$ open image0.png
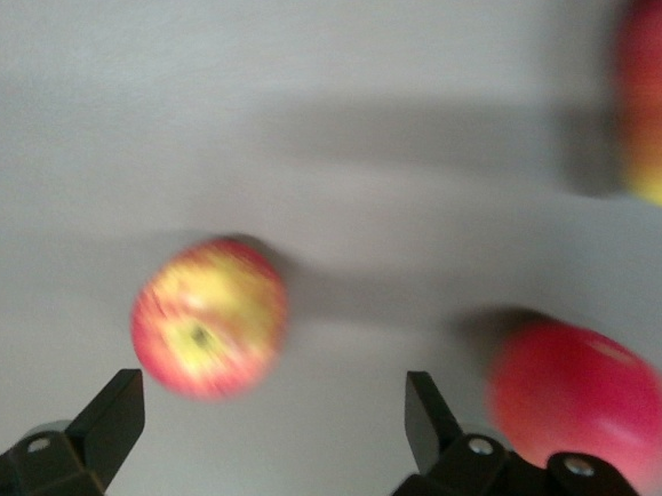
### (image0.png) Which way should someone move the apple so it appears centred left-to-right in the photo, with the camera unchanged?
right

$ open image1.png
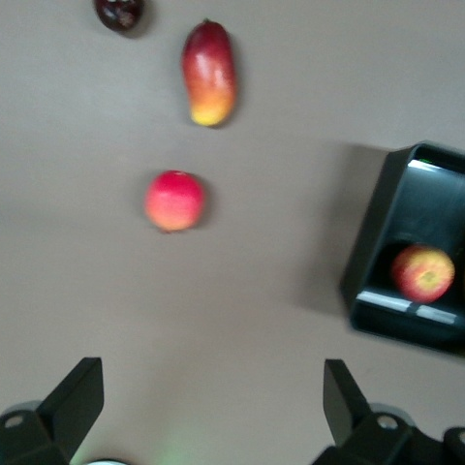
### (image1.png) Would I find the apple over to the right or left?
right

